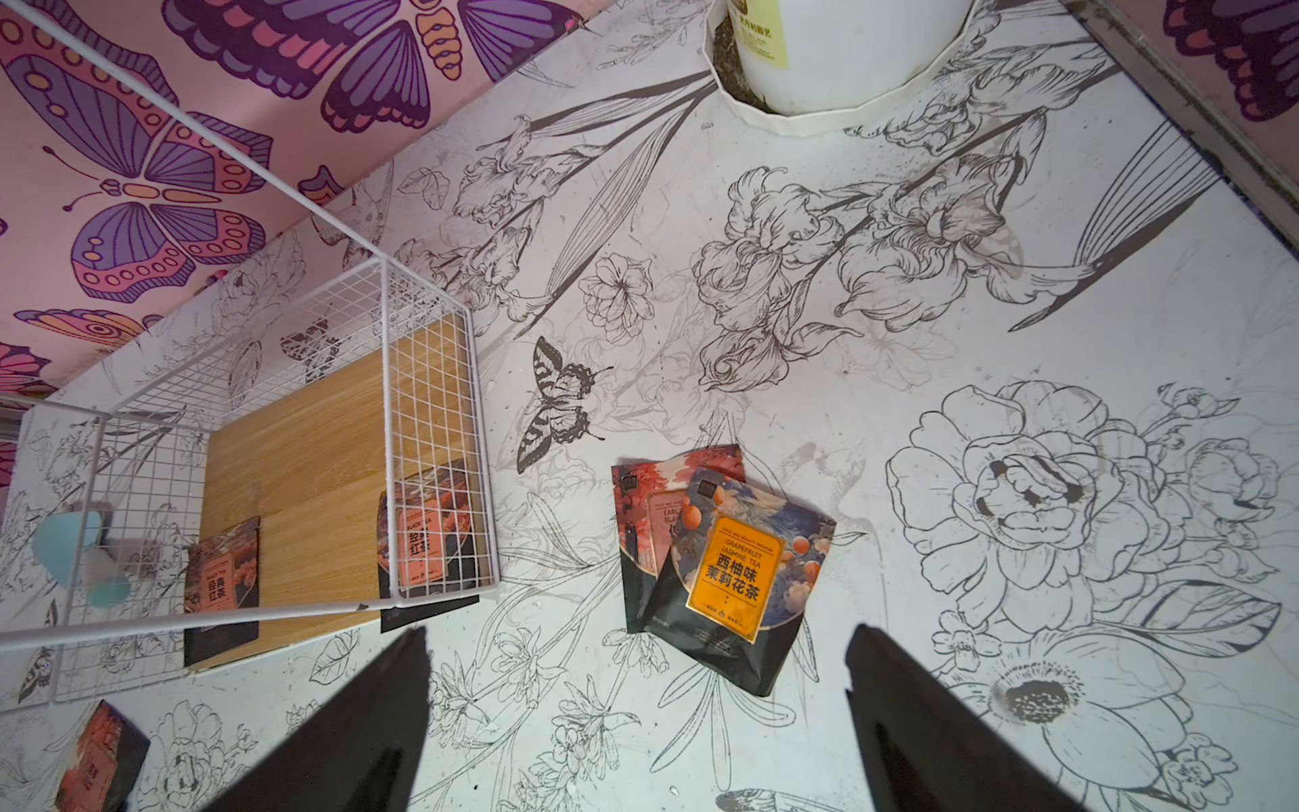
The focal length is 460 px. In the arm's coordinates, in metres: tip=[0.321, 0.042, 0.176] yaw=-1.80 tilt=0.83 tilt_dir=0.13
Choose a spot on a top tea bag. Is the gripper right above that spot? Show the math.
Top tea bag: at (736, 578)
Spot straight below the gripper: (750, 596)
Offset right in the picture ≈ -0.007 m
Offset up in the picture ≈ 0.008 m
Picture right, in the arm's axes = (cos(yaw), sin(yaw)) = (cos(-1.80), sin(-1.80)) = (-0.227, -0.974)
Picture up, in the arm's axes = (-sin(yaw), cos(yaw)) = (0.974, -0.227)
Move = offset right × picture right + offset up × picture up = -0.007 × (-0.227, -0.974) + 0.008 × (0.974, -0.227) = (0.009, 0.005) m
Goal = tip + move = (0.321, 0.042) + (0.009, 0.005) = (0.330, 0.047) m
Length of the move = √(0.009² + 0.005²) = 0.010 m
Lined up (within 0.02 m)? 0.010 < 0.02, so yes
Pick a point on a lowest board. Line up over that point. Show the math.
Lowest board: at (317, 457)
Spot straight below the gripper: (750, 596)
Offset right in the picture ≈ -0.337 m
Offset up in the picture ≈ 0.085 m
Picture right, in the arm's axes = (cos(yaw), sin(yaw)) = (cos(-1.80), sin(-1.80)) = (-0.227, -0.974)
Picture up, in the arm's axes = (-sin(yaw), cos(yaw)) = (0.974, -0.227)
Move = offset right × picture right + offset up × picture up = -0.337 × (-0.227, -0.974) + 0.085 × (0.974, -0.227) = (0.159, 0.309) m
Goal = tip + move = (0.321, 0.042) + (0.159, 0.309) = (0.480, 0.351) m
Length of the move = √(0.159² + 0.309²) = 0.348 m
Lined up to begin with (within 0.02 m)? 0.348 ≥ 0.02, so no
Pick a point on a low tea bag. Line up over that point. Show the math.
Low tea bag: at (221, 584)
Spot straight below the gripper: (750, 596)
Offset right in the picture ≈ -0.412 m
Offset up in the picture ≈ -0.007 m (measured parallel to the ground, though from here the point appears above the landing spot)
Picture right, in the arm's axes = (cos(yaw), sin(yaw)) = (cos(-1.80), sin(-1.80)) = (-0.227, -0.974)
Picture up, in the arm's axes = (-sin(yaw), cos(yaw)) = (0.974, -0.227)
Move = offset right × picture right + offset up × picture up = -0.412 × (-0.227, -0.974) + (-0.007) × (0.974, -0.227) = (0.087, 0.403) m
Goal = tip + move = (0.321, 0.042) + (0.087, 0.403) = (0.408, 0.445) m
Length of the move = √(0.087² + 0.403²) = 0.412 m
Lined up to begin with (within 0.02 m)? 0.412 ≥ 0.02, so no
